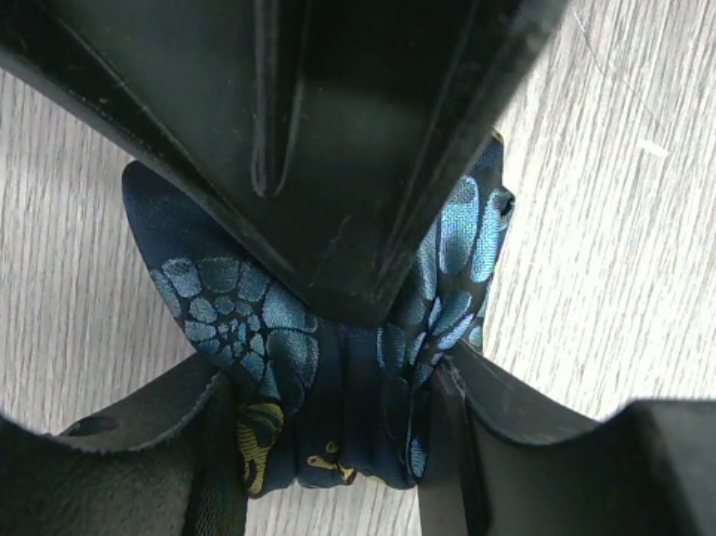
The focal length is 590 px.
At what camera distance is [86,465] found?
0.150ft

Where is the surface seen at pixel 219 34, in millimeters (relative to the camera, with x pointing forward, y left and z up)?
(64, 16, 26)

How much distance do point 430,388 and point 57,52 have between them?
78 millimetres

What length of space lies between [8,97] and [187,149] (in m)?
0.097

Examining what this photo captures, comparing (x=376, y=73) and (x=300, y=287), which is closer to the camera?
(x=376, y=73)

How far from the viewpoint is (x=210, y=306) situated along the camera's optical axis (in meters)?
0.104

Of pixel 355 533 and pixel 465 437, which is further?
pixel 355 533

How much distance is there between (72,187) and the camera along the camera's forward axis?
0.492ft

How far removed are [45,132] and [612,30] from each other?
14.8cm

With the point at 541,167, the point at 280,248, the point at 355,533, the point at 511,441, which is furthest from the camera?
the point at 355,533

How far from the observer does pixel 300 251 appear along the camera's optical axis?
0.091 meters

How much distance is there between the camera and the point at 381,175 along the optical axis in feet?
0.248

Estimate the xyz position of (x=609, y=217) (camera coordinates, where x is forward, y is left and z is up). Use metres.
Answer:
(0.158, -0.068, 0.014)

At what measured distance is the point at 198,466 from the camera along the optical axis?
7.1 centimetres

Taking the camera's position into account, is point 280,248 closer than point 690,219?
Yes

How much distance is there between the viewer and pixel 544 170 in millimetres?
154

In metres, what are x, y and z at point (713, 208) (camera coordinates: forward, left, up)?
(0.158, -0.097, 0.016)

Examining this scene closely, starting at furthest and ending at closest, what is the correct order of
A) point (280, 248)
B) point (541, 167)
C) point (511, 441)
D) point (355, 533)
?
point (355, 533)
point (541, 167)
point (280, 248)
point (511, 441)

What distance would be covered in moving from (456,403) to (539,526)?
0.098 ft

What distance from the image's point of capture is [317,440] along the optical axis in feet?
0.372

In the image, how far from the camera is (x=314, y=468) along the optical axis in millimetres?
117

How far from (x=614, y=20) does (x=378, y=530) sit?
156 millimetres
